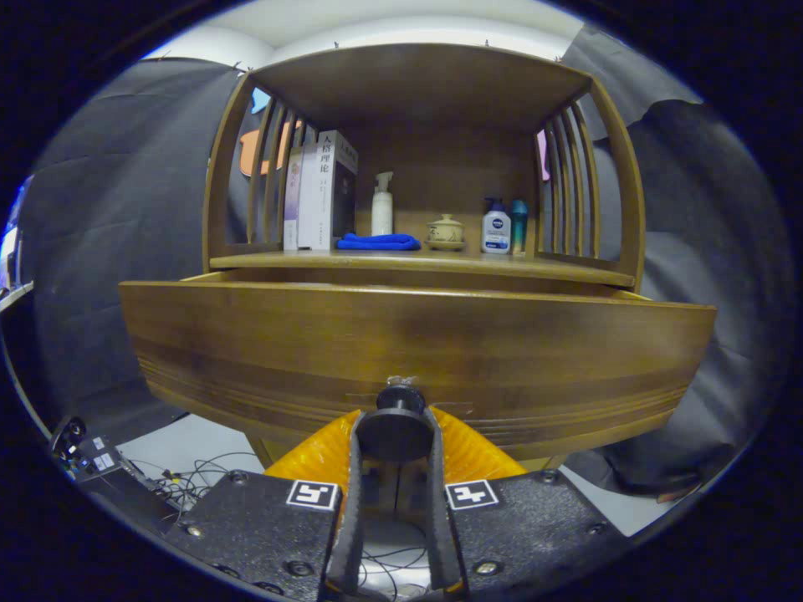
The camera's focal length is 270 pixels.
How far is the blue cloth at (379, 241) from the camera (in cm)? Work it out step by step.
Real size ≈ 15.7 cm
Endpoints: (338, 241), (419, 242)
Size in pixels = √((419 - 338)² + (242 - 241)²) = 81 px
Depth = focal length · real size / size in pixels = 270 · 15.7 / 81 = 52.3 cm
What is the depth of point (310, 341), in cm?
14.4
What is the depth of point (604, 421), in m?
0.146
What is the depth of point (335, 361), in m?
0.145
